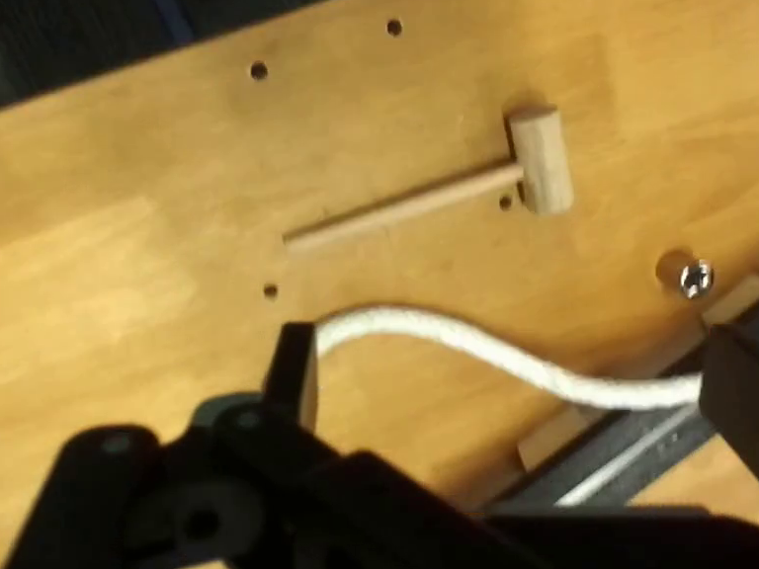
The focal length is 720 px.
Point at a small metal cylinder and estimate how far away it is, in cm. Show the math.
Location: (686, 274)
Endpoints: (660, 258), (709, 288)
Apparent size = sqrt((709 - 660)^2 + (288 - 258)^2) = 57 px
True size: about 3.7 cm
Distance = focal length * true size / apparent size = 720 * 3.7 / 57 = 46.7 cm
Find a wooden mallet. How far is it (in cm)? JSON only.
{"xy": [541, 167], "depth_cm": 43.3}
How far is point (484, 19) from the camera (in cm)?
41.7
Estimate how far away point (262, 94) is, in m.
0.402
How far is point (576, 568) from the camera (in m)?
0.085
